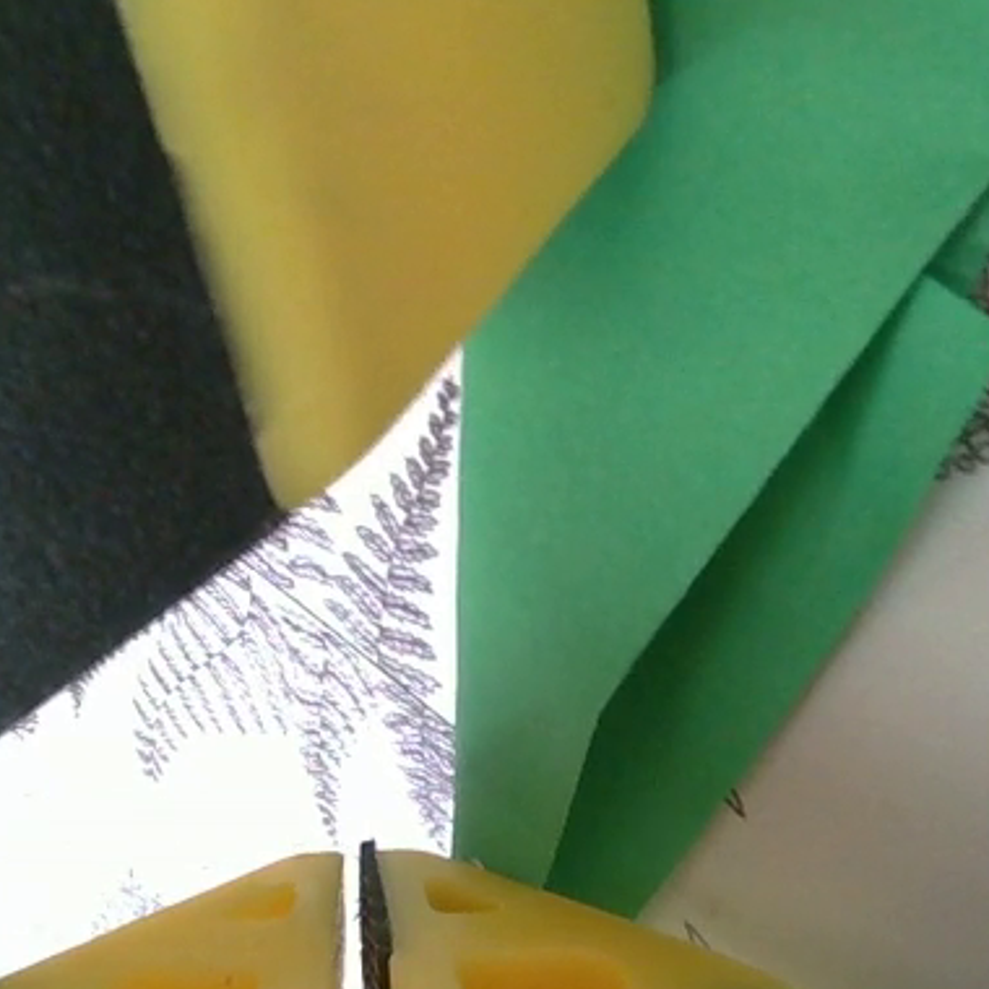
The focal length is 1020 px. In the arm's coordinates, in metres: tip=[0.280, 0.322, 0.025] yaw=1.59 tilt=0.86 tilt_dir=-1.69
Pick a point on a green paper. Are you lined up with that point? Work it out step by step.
Green paper: pixel (743, 644)
Where the gripper would land if lowered straight down: (449, 839)
Error right in the picture ≈ 0.028 m
Error up in the picture ≈ 0.031 m
Picture right, in the arm's axes = (cos(yaw), sin(yaw)) = (cos(1.59), sin(1.59)) = (-0.019, 1.000)
Picture up, in the arm's axes = (-sin(yaw), cos(yaw)) = (-1.000, -0.019)
Move = error right × picture right + error up × picture up = 0.028 × (-0.019, 1.000) + 0.031 × (-1.000, -0.019) = (-0.032, 0.027) m
Target = tip + move = (0.280, 0.322) + (-0.032, 0.027) = (0.248, 0.349) m
Length of the move = √((-0.032)² + 0.027²) = 0.042 m
Lined up (within 0.02 m)? 0.042 ≥ 0.02, so no
